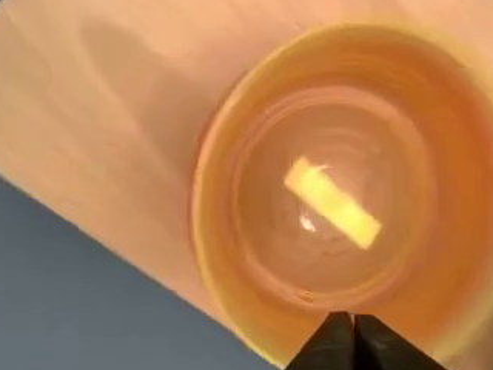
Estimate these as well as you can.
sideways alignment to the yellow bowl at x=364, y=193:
Right 15 millimetres
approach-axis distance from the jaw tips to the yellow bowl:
114 millimetres
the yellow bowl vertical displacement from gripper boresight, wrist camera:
Up 2 millimetres
